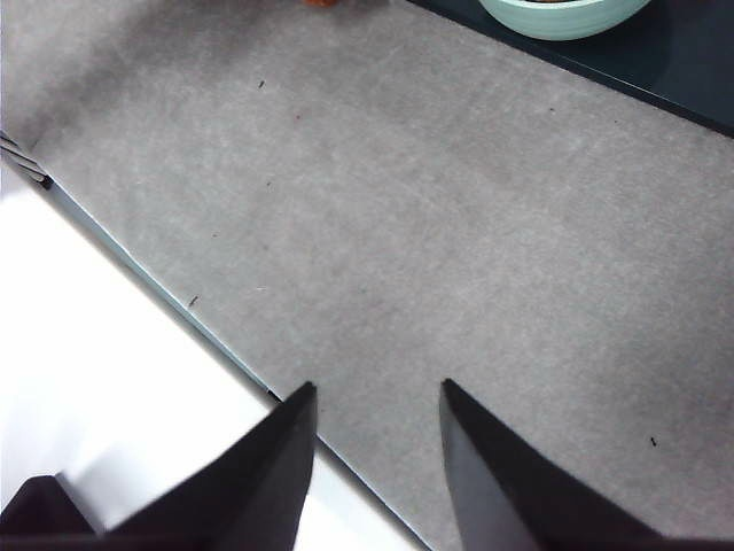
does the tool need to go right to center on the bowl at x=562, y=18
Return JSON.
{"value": true}
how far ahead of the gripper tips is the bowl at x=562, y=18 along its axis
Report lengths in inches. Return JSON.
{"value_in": 6.7}
